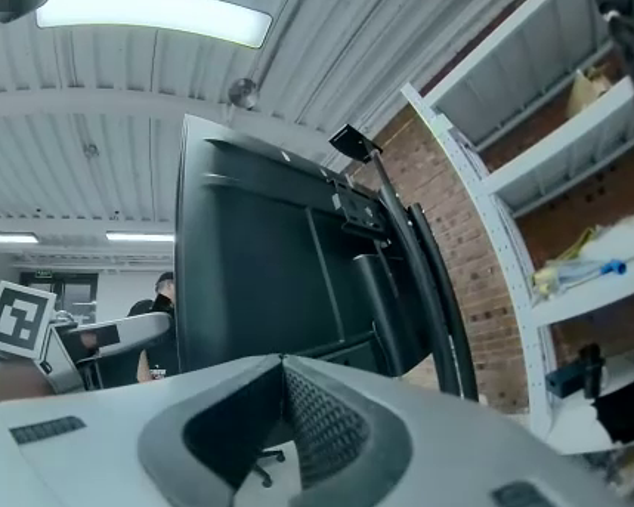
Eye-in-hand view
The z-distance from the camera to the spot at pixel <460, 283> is 1.31 m.
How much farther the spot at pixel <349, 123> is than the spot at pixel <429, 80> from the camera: 0.71 m.
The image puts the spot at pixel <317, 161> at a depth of 2.49 m.
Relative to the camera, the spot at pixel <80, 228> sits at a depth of 2.08 m.
